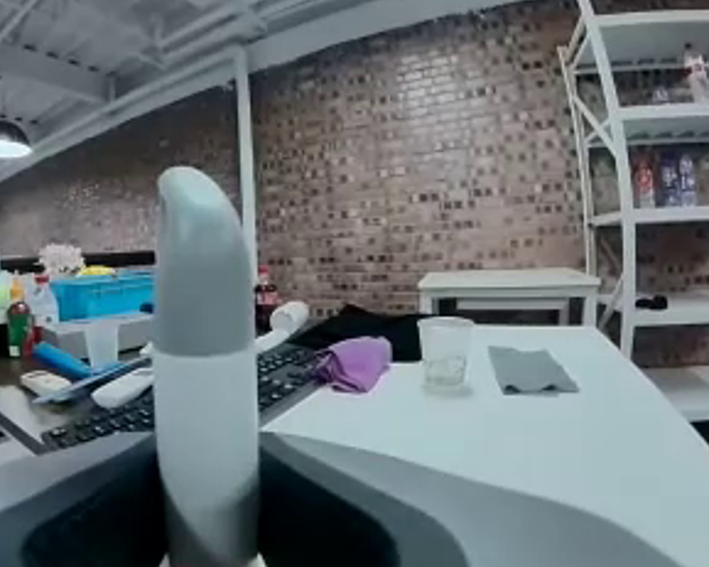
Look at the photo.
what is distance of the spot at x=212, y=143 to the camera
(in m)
Approx. 2.714 m
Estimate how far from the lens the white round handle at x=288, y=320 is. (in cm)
Approx. 84.0 cm
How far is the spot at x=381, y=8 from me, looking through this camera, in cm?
Approx. 222.9 cm
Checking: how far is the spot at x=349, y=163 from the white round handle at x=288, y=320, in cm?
Approx. 181.9 cm
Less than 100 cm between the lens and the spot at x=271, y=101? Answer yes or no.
No
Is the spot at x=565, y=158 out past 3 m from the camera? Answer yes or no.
No
